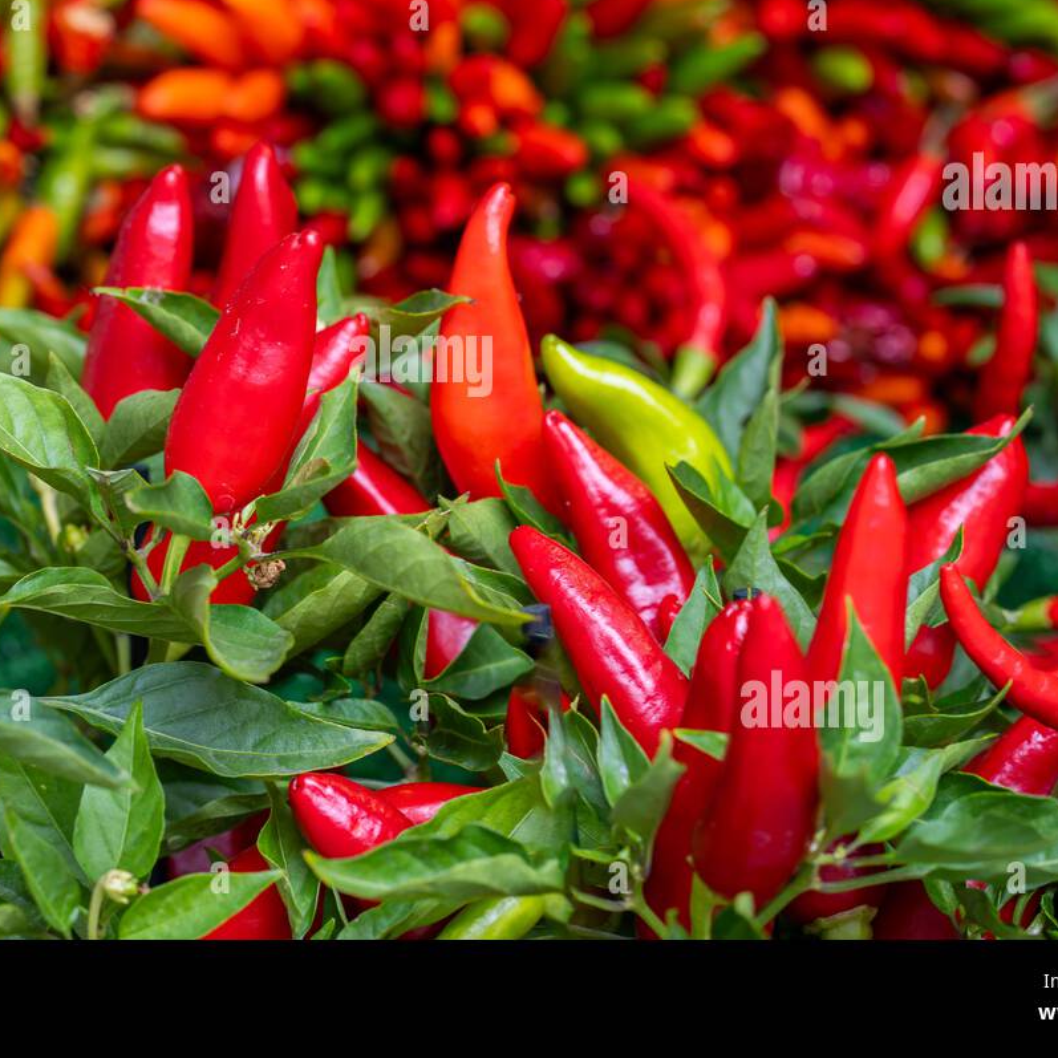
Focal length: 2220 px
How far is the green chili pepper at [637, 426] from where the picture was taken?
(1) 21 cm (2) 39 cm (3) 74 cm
2
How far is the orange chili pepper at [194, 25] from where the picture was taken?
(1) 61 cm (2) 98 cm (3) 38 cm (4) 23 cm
1
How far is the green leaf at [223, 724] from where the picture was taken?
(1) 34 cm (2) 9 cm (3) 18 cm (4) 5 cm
1
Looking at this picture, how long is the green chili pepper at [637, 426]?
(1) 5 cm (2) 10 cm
1
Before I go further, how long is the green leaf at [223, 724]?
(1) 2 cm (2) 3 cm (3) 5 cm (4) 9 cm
3
